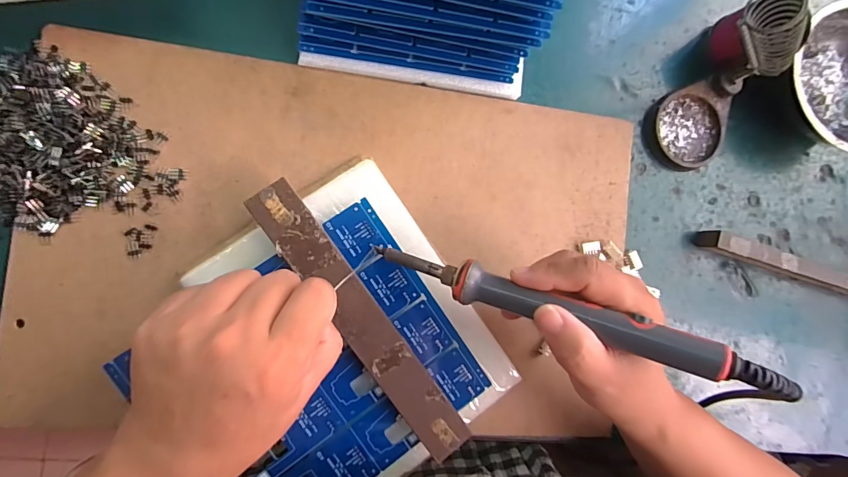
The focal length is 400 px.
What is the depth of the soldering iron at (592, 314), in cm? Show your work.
Edge pixels: (375, 251), (801, 388)
Real size parallel to the image plane ≈ 24.9 cm
Size in pixels = √((801 − 375)² + (388 − 251)²) = 447 px
Depth = focal length × real size / size in pixels = 400 × 24.9 / 447 = 22.3 cm
